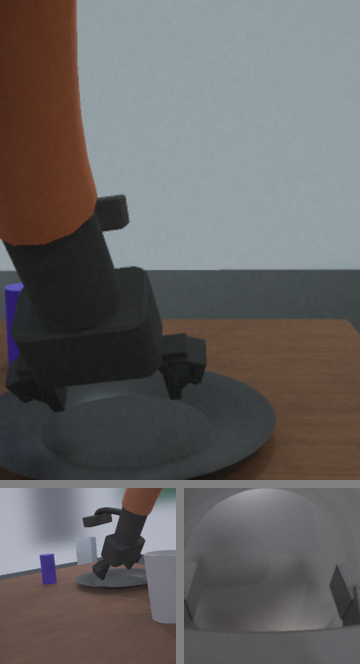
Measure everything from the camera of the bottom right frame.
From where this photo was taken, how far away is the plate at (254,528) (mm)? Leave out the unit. 135
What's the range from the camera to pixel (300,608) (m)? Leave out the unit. 0.152
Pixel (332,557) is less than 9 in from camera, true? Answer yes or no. Yes
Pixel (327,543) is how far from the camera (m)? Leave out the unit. 0.149
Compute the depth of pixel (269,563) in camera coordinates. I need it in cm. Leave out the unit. 14.1
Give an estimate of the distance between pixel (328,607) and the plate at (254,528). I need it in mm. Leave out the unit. 82
